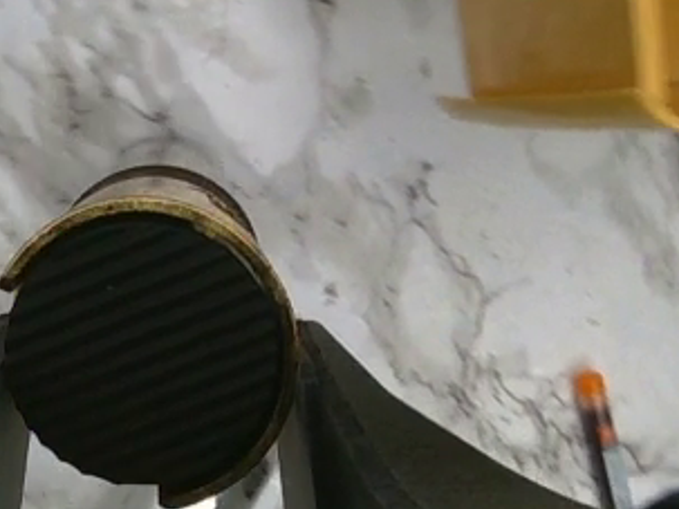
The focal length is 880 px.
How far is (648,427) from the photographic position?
1.152 feet

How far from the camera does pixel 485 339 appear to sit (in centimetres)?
32.7

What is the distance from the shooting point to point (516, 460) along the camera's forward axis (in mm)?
340

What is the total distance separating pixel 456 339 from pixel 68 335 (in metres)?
0.22

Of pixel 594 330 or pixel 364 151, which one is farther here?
pixel 594 330

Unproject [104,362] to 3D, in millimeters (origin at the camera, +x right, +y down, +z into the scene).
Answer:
(-34, 16, 124)

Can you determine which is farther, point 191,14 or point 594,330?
point 594,330

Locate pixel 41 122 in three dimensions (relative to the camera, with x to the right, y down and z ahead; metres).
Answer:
(-0.096, -0.043, 0.273)

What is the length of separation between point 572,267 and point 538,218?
0.02 meters

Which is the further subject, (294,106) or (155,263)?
(294,106)

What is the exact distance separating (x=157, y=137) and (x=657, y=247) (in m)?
0.18

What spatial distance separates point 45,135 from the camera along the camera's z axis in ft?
0.90

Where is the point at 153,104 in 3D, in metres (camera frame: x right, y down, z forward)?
(-0.061, -0.049, 0.282)

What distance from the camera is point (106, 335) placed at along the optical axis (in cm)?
12.4

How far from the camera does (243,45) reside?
286 mm

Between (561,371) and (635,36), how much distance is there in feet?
0.73

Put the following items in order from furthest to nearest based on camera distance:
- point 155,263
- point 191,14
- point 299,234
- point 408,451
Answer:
point 299,234
point 191,14
point 155,263
point 408,451

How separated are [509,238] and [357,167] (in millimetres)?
61

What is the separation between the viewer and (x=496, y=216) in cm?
32.0

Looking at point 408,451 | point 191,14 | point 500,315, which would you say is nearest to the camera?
point 408,451

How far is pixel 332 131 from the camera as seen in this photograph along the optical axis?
299mm

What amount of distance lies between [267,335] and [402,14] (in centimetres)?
19.6

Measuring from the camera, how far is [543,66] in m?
0.16
